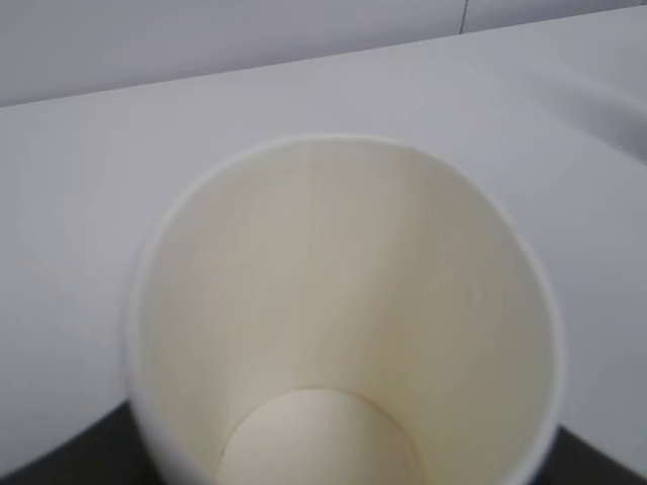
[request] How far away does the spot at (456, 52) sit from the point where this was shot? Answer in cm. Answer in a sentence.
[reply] From where the picture was taken, the spot at (456, 52) is about 41.5 cm away.
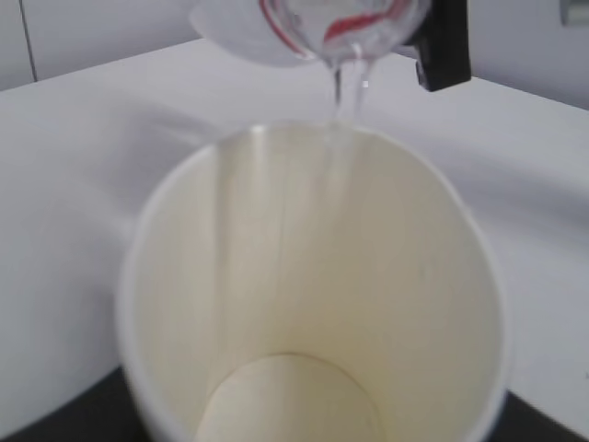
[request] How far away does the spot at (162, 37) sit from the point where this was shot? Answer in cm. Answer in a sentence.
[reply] From where the picture was taken, the spot at (162, 37) is about 51.3 cm away.
